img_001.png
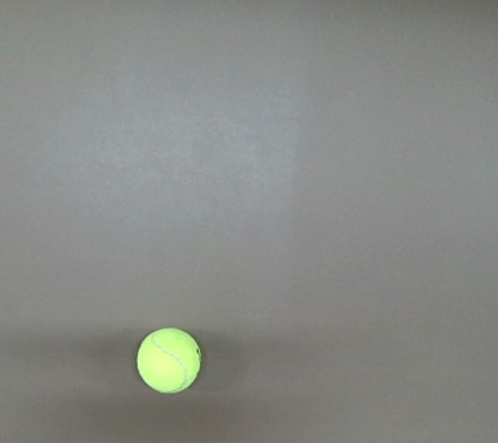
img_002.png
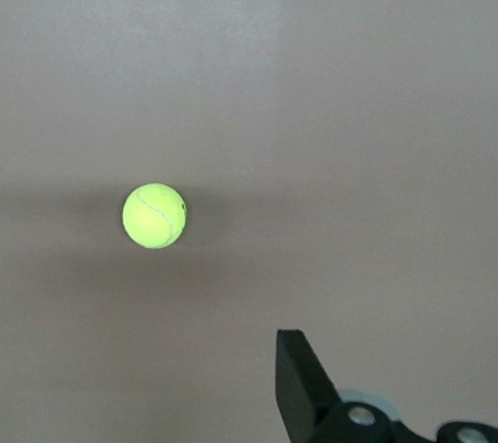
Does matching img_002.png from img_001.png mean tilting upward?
No
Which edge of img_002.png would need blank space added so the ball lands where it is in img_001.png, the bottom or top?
Top
